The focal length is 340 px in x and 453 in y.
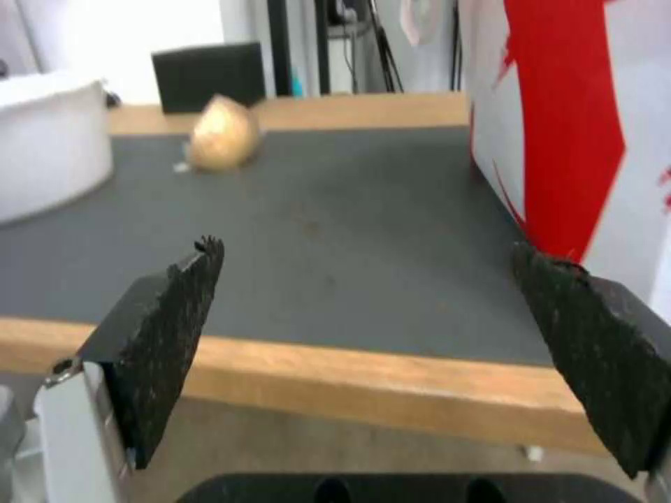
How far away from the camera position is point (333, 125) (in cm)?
59.4

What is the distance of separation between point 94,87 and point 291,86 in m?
0.654

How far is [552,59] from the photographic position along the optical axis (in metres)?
0.178

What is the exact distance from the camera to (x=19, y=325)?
0.845 feet

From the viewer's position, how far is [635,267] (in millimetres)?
163

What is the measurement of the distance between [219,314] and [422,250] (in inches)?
6.54

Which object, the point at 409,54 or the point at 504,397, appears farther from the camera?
the point at 409,54

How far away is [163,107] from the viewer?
754mm

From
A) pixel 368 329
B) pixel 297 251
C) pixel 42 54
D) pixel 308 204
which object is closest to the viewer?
pixel 368 329

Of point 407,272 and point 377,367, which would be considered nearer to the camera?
point 377,367

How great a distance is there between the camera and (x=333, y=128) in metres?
0.577

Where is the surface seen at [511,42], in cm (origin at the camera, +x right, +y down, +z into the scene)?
(10.7, -9.6, 20.7)

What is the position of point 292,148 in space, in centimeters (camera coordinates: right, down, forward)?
(-6.8, -11.6, 51.2)

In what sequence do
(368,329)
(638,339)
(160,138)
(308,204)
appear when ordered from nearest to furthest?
(638,339) < (368,329) < (308,204) < (160,138)

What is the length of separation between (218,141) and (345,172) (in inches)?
6.40

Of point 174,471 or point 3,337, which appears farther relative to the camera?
point 174,471

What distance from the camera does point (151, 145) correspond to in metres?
0.580

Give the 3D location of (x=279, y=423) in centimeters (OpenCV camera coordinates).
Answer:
(-20.4, 45.6, 118.9)

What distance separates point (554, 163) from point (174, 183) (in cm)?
41.6

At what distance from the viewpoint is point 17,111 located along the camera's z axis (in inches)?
12.86

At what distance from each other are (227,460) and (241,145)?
3.110 feet

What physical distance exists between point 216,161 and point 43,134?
0.174 metres

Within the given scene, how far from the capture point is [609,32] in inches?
5.70
